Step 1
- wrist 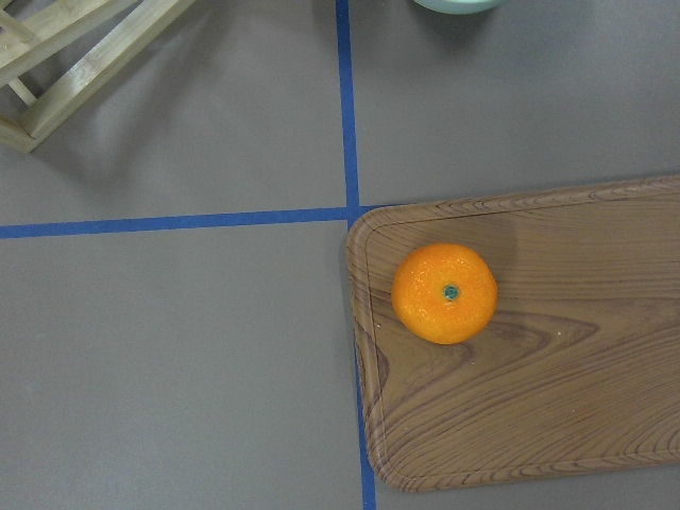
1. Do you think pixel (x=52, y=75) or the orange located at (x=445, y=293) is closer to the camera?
The orange located at (x=445, y=293).
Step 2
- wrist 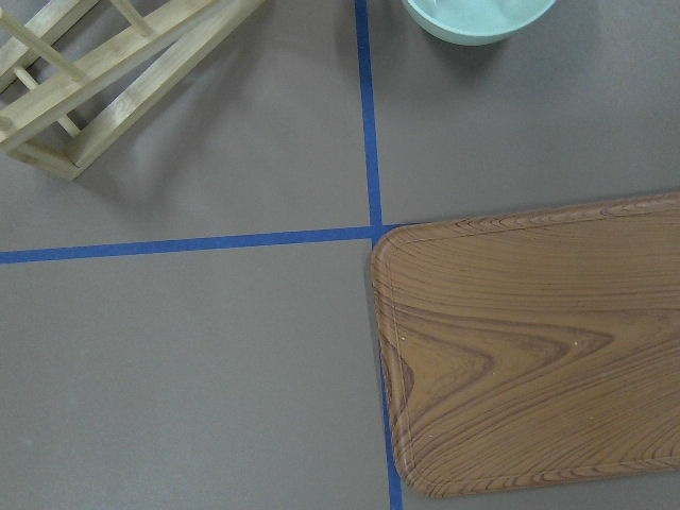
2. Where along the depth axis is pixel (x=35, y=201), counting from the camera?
~0.423 m.
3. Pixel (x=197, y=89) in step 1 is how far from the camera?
~0.393 m.
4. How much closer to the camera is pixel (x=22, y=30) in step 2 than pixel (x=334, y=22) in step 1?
0.114 m.
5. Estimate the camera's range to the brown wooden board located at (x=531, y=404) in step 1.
~0.372 m.
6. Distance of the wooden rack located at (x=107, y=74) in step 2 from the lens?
~0.349 m.
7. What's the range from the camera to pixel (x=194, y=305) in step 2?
~0.414 m.
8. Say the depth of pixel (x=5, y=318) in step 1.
~0.392 m.
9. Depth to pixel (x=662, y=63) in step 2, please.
~0.409 m.
